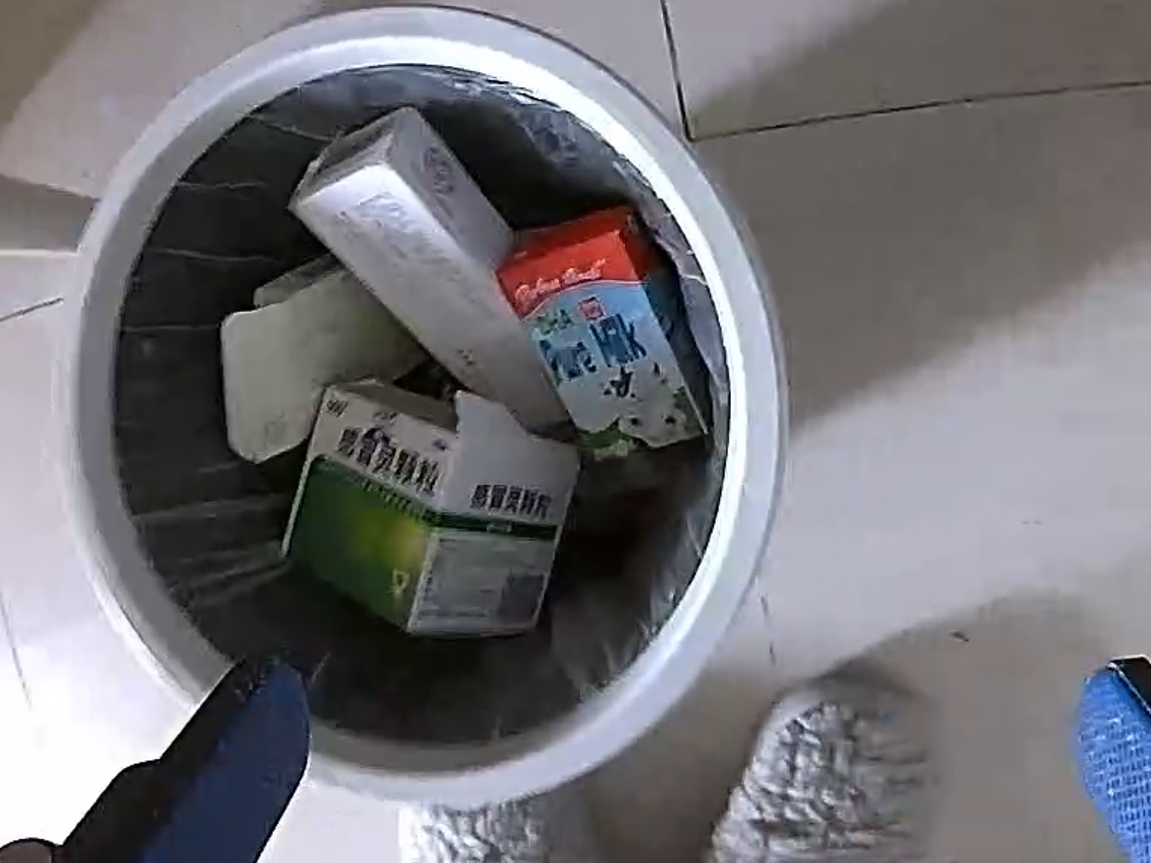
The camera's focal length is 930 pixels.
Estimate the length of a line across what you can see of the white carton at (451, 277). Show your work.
Real span ≈ 5.4 cm
Opposite edges: (404, 324), (507, 223)
Apparent span = sqrt((507 - 404)^2 + (324 - 223)^2) = 144 px
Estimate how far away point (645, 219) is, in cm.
31.0
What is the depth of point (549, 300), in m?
0.328
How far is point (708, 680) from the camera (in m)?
0.535
